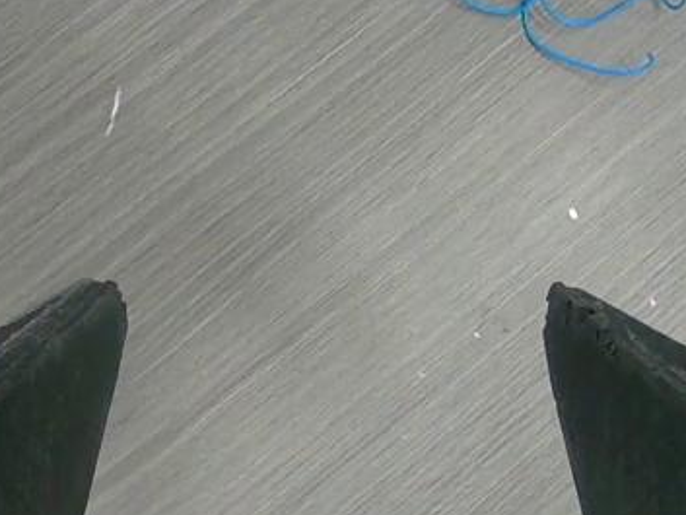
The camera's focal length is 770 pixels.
Question: What's the depth of point (212, 208) in this frame?
a: 381 millimeters
b: 818 millimeters
Answer: a: 381 millimeters

Question: How far away from the viewer does point (490, 395) sit?
a: 569 millimeters
b: 268 millimeters
c: 391 millimeters
d: 184 millimeters
Answer: c: 391 millimeters

Question: From the viewpoint of this shot, is point (152, 195) under 700 millimeters away?
a: No
b: Yes
Answer: b: Yes

